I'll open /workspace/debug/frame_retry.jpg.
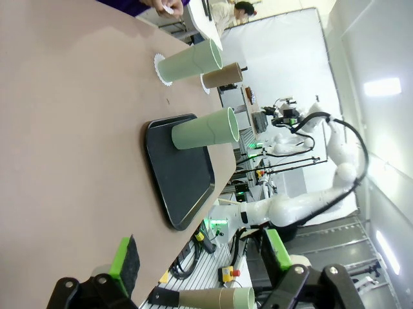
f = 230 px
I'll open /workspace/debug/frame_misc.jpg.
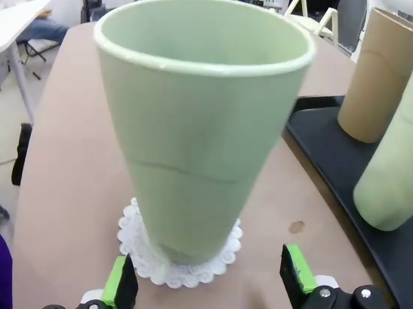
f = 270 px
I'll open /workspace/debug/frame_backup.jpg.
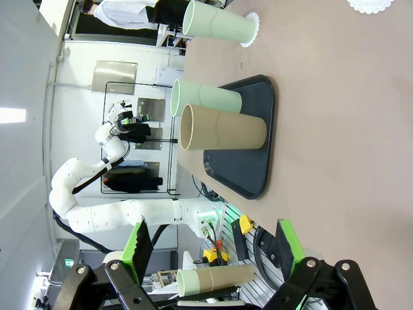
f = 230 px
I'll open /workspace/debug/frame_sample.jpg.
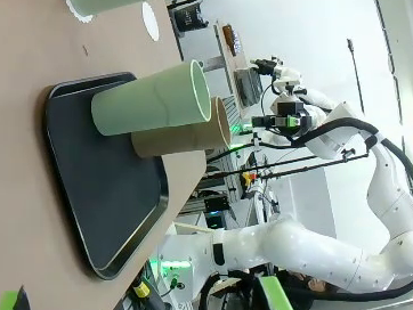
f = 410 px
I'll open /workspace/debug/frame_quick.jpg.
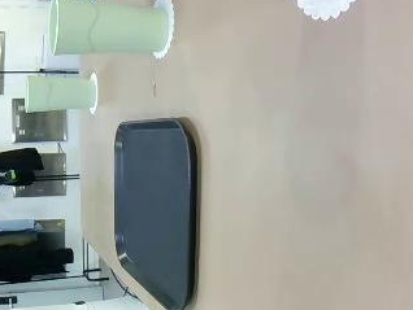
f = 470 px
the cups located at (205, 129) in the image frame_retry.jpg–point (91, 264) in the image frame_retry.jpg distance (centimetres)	38.0
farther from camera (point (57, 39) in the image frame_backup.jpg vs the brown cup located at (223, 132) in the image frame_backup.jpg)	point (57, 39) in the image frame_backup.jpg
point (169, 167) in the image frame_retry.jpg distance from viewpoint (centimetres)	55.2
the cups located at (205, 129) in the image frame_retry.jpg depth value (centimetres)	54.6
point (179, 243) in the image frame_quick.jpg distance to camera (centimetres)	61.2
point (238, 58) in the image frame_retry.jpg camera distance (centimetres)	327.1
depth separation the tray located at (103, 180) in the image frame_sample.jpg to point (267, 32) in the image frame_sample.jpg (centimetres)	281.4
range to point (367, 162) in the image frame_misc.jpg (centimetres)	28.0
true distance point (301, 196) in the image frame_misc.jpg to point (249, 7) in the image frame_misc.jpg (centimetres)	17.8
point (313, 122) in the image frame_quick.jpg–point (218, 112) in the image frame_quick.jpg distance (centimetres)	16.6
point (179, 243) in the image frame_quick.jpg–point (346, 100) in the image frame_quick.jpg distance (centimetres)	34.1
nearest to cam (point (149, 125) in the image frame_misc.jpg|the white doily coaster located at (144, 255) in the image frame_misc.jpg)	point (149, 125) in the image frame_misc.jpg
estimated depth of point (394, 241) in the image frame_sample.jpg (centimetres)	96.8
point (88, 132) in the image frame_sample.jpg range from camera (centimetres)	55.4
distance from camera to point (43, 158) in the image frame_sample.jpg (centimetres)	44.8
